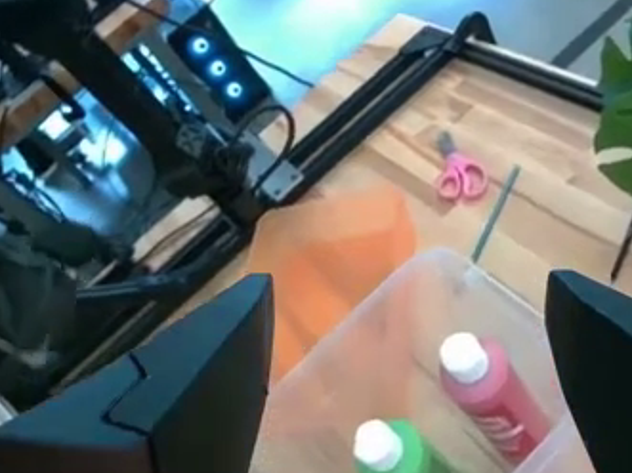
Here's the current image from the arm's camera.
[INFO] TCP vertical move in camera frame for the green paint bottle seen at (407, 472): down
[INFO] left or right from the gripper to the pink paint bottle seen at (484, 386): right
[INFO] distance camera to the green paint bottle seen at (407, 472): 0.407 metres
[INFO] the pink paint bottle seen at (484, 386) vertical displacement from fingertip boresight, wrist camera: down 0.210 metres
